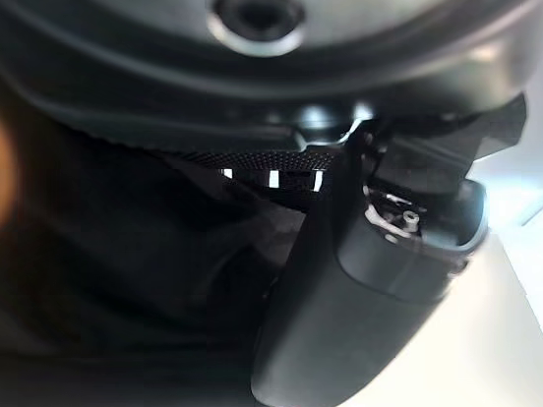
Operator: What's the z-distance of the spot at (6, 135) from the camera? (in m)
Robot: 0.074
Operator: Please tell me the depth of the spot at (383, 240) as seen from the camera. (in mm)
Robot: 52
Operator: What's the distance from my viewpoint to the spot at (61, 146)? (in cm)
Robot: 8.1
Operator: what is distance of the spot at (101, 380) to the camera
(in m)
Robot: 0.084
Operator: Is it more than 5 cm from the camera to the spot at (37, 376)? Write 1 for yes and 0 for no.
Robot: 1
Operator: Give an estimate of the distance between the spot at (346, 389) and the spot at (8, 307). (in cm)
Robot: 9.0
